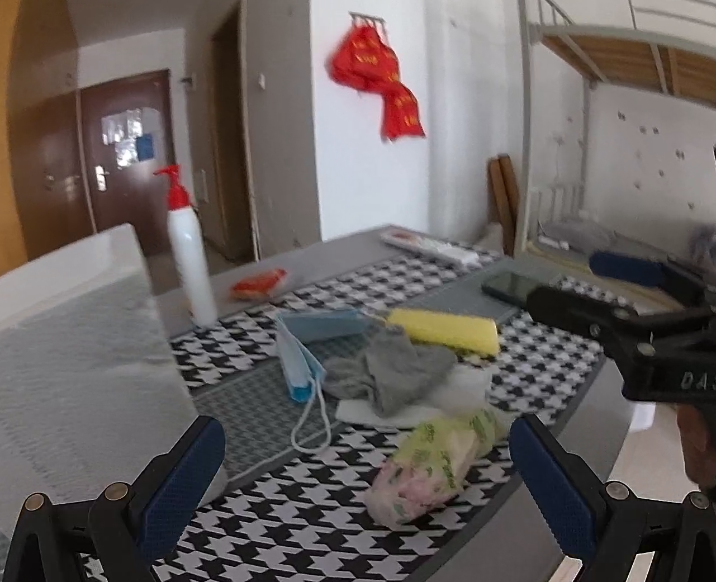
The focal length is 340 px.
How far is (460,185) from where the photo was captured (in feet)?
6.710

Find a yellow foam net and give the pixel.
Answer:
(445, 329)

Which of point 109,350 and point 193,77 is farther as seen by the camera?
point 193,77

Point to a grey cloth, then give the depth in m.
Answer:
(392, 370), 0.281 m

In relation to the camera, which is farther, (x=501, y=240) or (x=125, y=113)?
(x=125, y=113)

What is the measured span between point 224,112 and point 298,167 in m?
1.388

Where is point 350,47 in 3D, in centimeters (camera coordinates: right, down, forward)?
(-3.7, -104.8, 121.1)

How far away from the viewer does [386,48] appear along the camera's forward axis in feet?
4.236

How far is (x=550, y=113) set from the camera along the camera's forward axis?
1864mm

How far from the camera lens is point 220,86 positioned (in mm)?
2220

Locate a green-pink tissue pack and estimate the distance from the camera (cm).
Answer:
(434, 465), 17.8 cm

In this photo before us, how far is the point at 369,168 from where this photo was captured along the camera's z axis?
158.4 centimetres

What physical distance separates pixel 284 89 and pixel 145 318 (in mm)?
1655

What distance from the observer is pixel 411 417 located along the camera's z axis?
24.9 cm

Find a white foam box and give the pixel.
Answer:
[45, 359]

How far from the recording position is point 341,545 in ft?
0.525

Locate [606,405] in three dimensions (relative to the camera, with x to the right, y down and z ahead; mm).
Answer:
(223, 98, 238)

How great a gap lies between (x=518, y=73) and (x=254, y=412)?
2716mm

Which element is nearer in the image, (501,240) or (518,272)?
(518,272)

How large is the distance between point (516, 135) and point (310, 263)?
232.6 cm

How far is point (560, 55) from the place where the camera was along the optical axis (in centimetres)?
120.9
